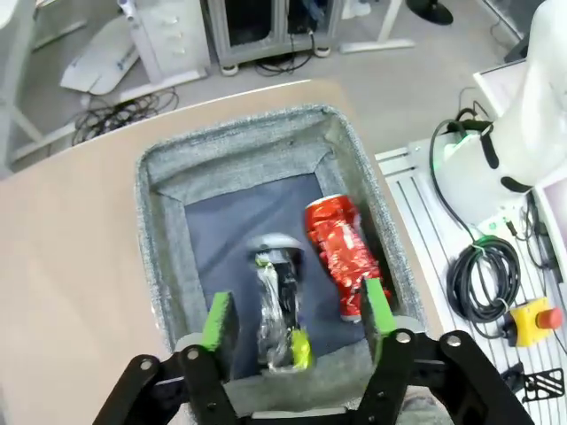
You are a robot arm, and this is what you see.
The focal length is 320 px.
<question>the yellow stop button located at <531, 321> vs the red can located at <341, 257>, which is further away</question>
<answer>the yellow stop button</answer>
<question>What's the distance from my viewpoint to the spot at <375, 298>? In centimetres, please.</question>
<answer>12.7 centimetres</answer>
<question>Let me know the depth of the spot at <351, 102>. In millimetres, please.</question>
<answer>1418 millimetres</answer>
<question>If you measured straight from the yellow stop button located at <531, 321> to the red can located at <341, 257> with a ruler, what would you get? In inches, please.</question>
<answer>16.1 inches</answer>
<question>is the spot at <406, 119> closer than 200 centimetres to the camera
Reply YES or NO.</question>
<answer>YES</answer>
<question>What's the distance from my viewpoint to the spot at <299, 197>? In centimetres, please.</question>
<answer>36.9 centimetres</answer>
